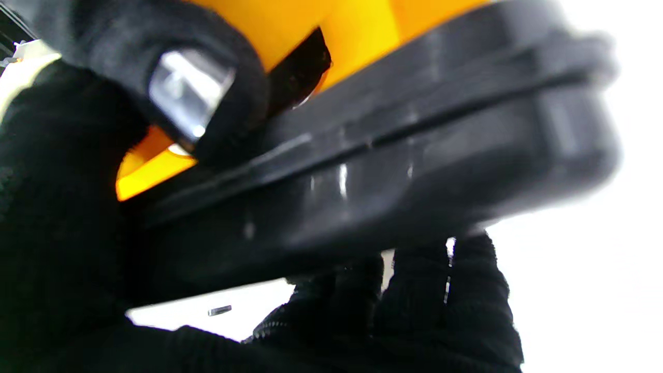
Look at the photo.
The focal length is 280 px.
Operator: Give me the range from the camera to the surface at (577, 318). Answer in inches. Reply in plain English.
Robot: The distance between the lens and the surface at (577, 318) is 6.4 inches.
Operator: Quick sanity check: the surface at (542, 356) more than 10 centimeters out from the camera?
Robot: yes
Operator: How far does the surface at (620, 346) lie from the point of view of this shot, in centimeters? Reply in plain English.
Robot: The depth of the surface at (620, 346) is 13.6 centimeters.
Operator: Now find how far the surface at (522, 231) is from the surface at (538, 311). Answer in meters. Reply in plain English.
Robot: The surface at (538, 311) and the surface at (522, 231) are 0.058 meters apart.
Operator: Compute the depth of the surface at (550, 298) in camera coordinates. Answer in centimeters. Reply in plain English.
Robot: From where the picture was taken, the surface at (550, 298) is about 18.4 centimeters away.
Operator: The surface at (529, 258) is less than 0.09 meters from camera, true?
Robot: no
